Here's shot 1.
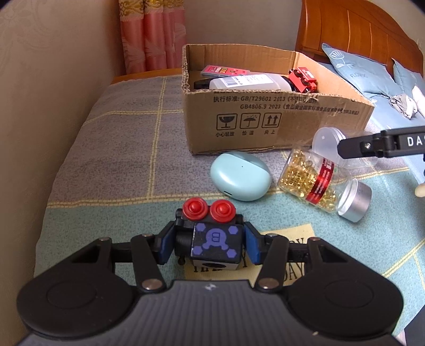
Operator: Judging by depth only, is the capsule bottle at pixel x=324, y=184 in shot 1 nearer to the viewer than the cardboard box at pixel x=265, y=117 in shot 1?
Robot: Yes.
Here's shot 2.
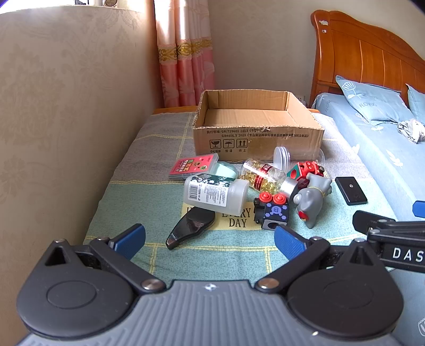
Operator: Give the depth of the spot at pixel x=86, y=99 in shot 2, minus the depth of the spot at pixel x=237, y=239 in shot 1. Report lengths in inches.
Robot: 7.0 in.
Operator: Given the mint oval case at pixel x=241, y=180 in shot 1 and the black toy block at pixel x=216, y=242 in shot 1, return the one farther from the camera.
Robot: The mint oval case.
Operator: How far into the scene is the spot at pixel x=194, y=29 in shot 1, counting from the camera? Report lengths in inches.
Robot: About 36.3 in.
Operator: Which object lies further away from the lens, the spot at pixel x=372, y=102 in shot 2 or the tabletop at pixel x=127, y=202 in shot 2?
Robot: The spot at pixel x=372, y=102 in shot 2.
